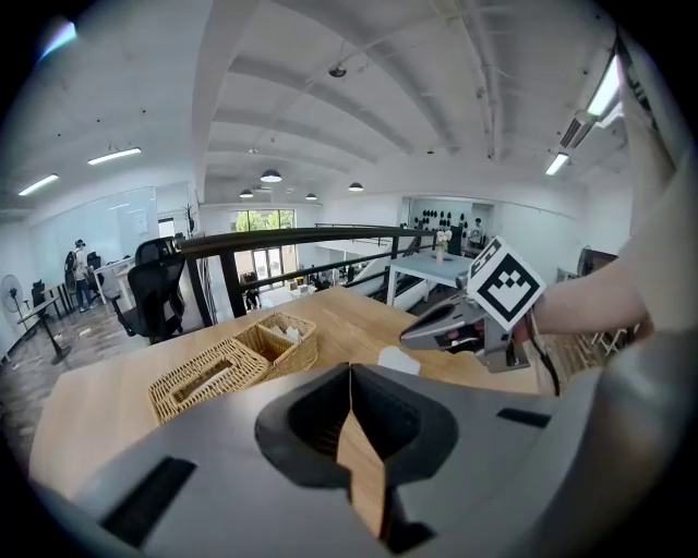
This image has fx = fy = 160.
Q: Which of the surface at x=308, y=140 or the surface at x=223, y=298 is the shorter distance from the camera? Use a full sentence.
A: The nearer to the camera, of the surface at x=308, y=140 and the surface at x=223, y=298, is the surface at x=223, y=298.
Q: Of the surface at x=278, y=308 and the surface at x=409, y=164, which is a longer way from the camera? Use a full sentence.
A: Out of the surface at x=278, y=308 and the surface at x=409, y=164, the one further from the camera is the surface at x=409, y=164.
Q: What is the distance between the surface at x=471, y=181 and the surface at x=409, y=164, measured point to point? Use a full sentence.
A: Between the surface at x=471, y=181 and the surface at x=409, y=164, the distance is 2.19 m.
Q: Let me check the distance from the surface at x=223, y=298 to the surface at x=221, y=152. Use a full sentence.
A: From the surface at x=223, y=298 to the surface at x=221, y=152 it is 4.80 m.
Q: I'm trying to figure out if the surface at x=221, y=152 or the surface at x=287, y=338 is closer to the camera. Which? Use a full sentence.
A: Of the two, the surface at x=221, y=152 and the surface at x=287, y=338, the one nearest the camera is the surface at x=287, y=338.
